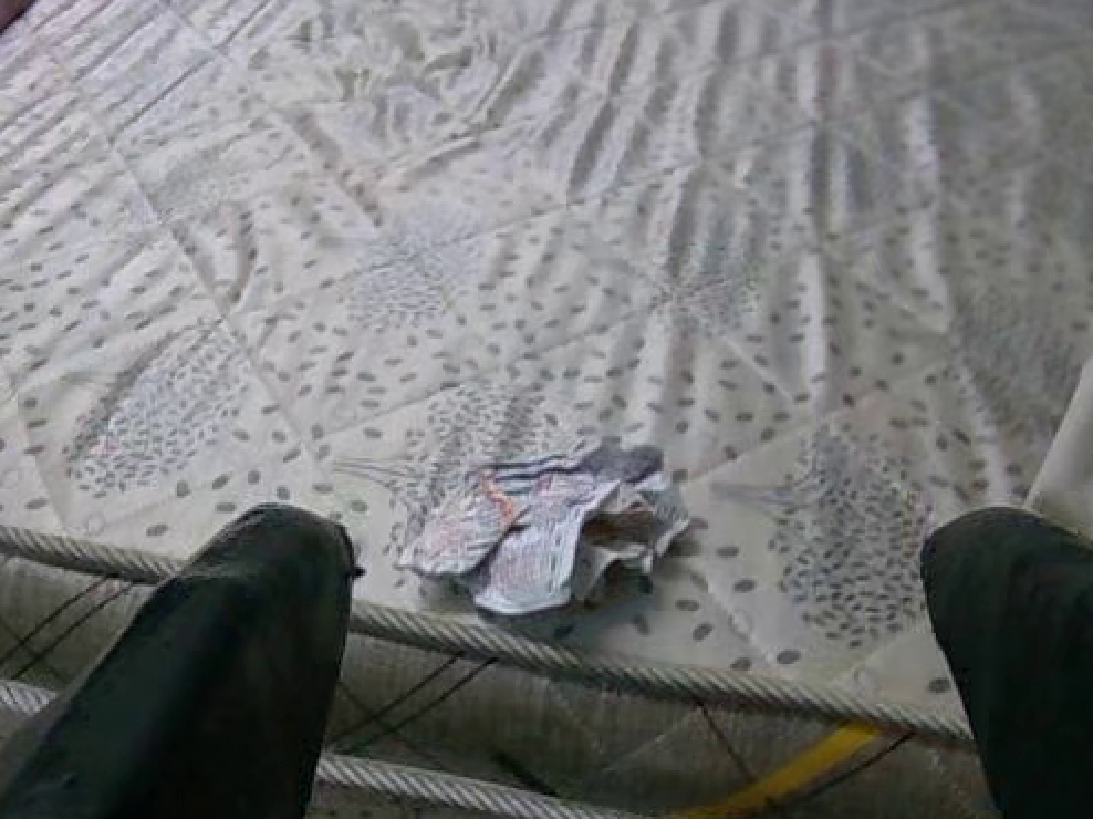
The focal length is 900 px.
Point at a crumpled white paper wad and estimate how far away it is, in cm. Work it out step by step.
Location: (549, 525)
Endpoints: (400, 560), (680, 504)
Apparent span = sqrt((680 - 400)^2 + (560 - 504)^2) = 286 px
Real span ≈ 10.7 cm
Distance = focal length * real span / apparent span = 900 * 10.7 / 286 = 33.7 cm
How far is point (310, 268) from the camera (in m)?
0.46
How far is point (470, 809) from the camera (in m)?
0.35
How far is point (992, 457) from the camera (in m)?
0.39
